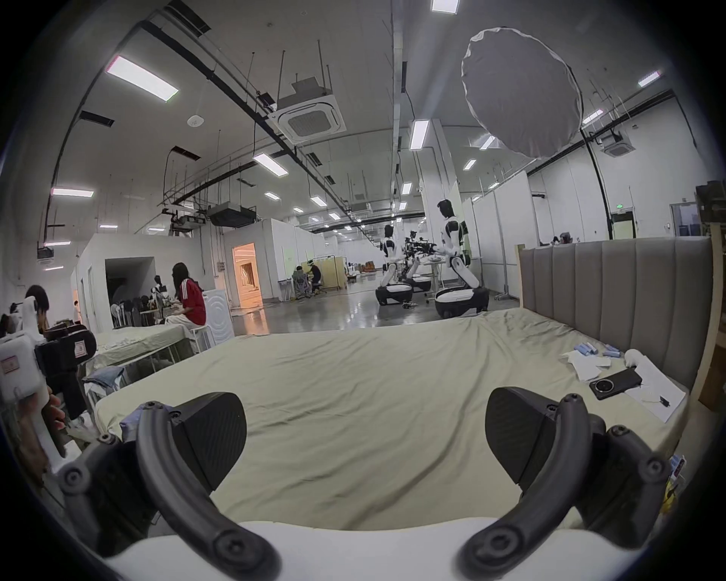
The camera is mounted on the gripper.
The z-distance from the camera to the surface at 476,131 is 5525 millimeters.
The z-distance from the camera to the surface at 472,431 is 337 millimeters.
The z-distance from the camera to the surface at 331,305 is 5477 millimeters.
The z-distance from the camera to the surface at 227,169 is 5672 millimeters.
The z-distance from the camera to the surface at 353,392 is 570 millimeters.
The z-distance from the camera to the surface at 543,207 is 6846 millimeters.
